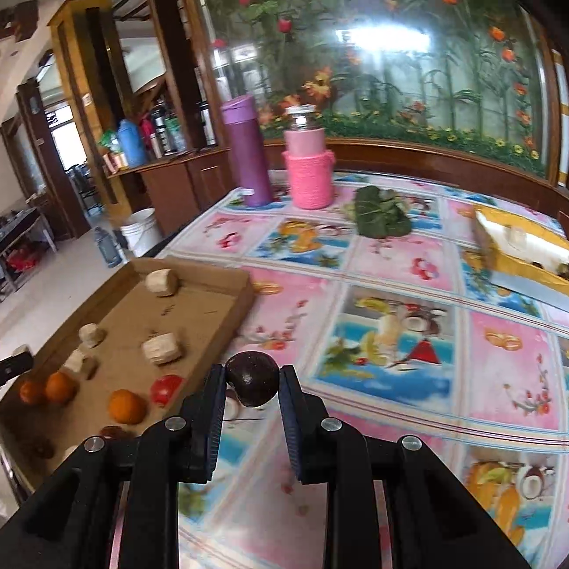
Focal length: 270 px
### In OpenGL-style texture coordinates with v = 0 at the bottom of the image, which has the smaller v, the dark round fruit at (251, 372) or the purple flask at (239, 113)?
the dark round fruit

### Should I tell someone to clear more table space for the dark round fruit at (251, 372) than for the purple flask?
no

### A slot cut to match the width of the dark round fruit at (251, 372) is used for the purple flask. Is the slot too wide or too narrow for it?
too narrow

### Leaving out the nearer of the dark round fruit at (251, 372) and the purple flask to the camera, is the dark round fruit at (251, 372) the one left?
no

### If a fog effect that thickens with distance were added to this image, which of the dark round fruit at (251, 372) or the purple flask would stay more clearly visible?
the dark round fruit

